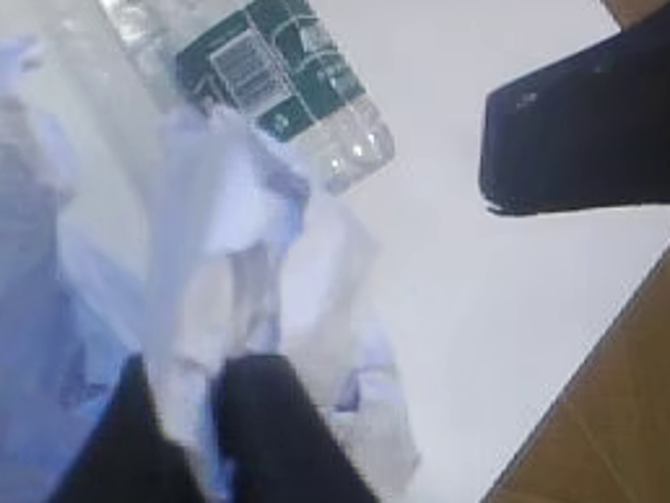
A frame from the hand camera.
Of the spot at (541, 37) and the spot at (260, 491), which one is farther from the camera? Reply in plain English.
=> The more distant is the spot at (541, 37).
quick check: the spot at (533, 257) or the spot at (632, 395) closer to cam? Reply in plain English.
=> the spot at (533, 257)
Which is closer to the camera if you compare the spot at (66, 63) and the spot at (133, 449)? Reply in plain English.
=> The spot at (133, 449) is in front.
